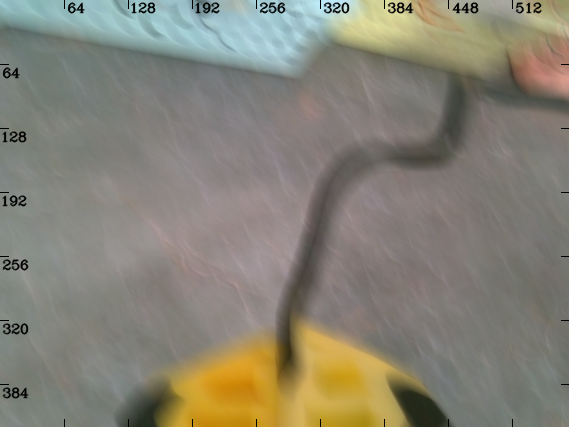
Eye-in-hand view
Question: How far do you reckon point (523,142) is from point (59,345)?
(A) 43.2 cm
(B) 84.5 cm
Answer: A

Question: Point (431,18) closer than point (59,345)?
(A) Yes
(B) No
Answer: B

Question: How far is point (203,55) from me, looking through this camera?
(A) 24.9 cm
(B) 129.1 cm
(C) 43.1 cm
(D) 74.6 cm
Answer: A

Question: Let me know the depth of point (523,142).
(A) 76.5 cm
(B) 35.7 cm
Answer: B

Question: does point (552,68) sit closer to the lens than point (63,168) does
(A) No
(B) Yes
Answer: A

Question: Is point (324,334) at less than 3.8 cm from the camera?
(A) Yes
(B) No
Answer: B

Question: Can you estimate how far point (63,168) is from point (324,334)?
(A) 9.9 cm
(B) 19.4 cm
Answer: B

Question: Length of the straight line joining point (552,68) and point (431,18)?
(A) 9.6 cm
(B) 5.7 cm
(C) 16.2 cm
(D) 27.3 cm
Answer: C

